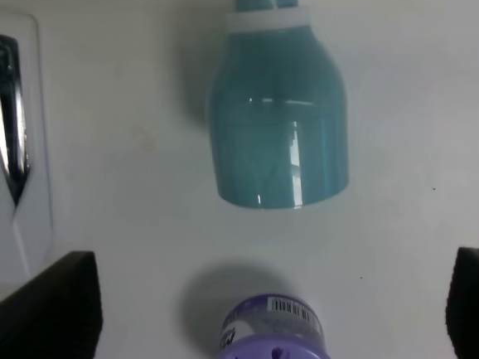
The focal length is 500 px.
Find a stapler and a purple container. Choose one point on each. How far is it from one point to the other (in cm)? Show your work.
Stapler: pixel (21, 186), depth: about 26.8 cm
Purple container: pixel (269, 326), depth: about 27.1 cm
Offset across the image: about 15.0 cm
Depth offset = 27.1 - 26.8 = 0.3 cm
Total distance = sqrt(offset across the image^2 + depth offset^2) = sqrt(15.0^2 + 0.3^2) = 15.0 cm
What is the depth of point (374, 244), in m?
0.302
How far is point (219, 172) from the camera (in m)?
0.214
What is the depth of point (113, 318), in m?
0.316
